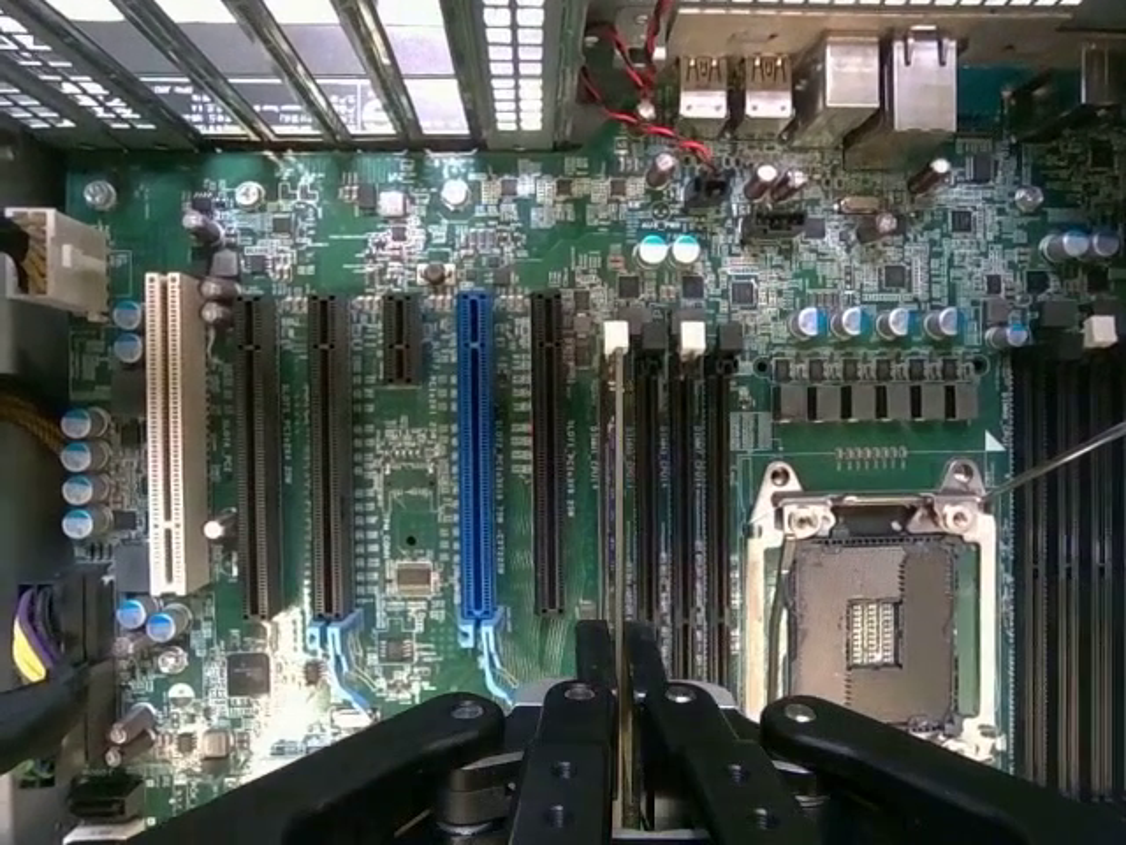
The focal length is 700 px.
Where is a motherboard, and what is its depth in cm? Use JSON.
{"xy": [416, 396], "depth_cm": 19.9}
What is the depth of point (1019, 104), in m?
0.20
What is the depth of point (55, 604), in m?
0.17
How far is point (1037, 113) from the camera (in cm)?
19.8
